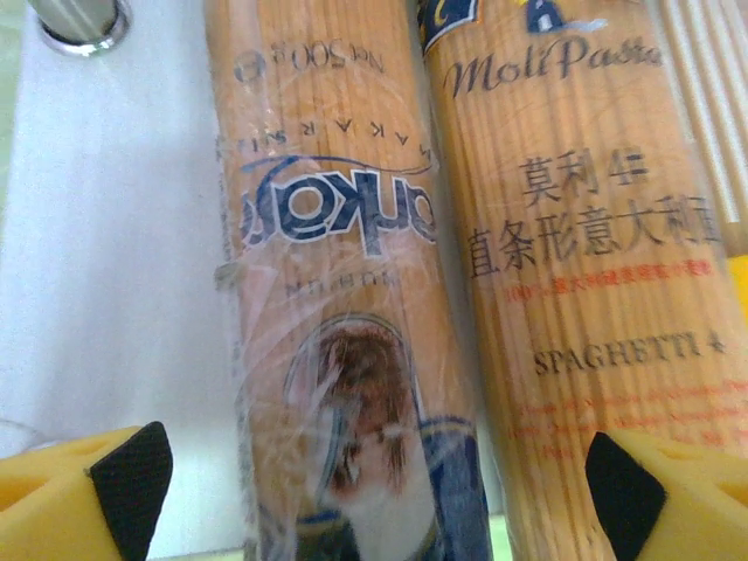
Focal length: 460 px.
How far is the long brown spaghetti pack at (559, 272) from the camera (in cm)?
12.7
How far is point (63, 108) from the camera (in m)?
0.16
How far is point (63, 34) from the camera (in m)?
0.15
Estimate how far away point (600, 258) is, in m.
0.12
